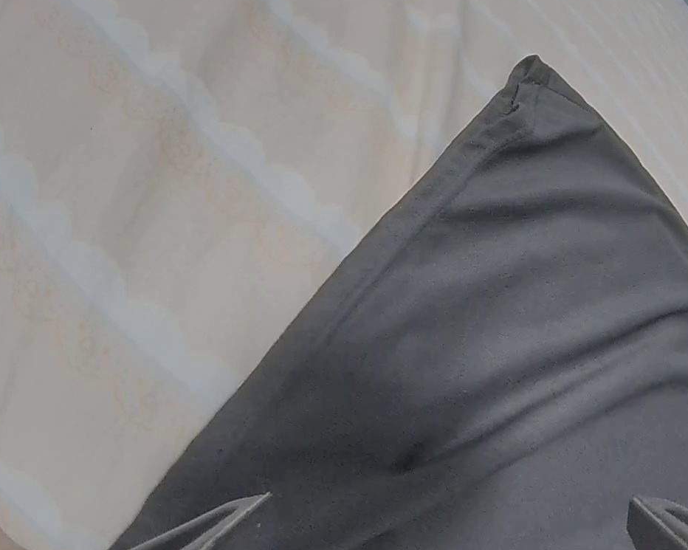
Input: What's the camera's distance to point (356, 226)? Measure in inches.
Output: Around 6.4 inches.
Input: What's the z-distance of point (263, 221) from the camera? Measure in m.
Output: Somewhere near 0.153 meters.
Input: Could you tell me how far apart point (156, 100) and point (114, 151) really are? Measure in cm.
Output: ~2.8 centimeters
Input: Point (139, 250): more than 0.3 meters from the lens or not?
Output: No.
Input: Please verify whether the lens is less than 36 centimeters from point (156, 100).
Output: Yes.
